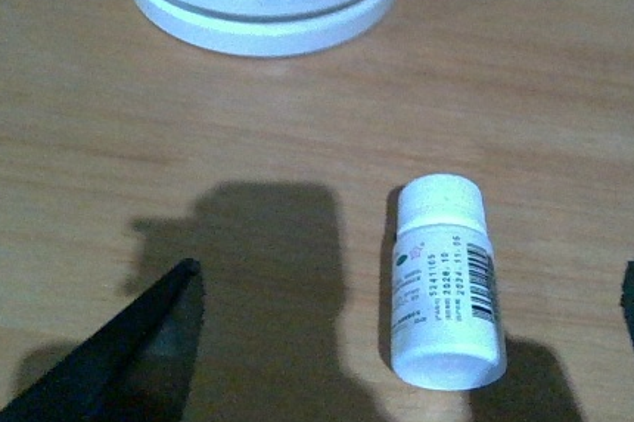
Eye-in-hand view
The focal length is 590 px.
| gap fingertips the medicine bottle at (447, 343) | 0.049 m |
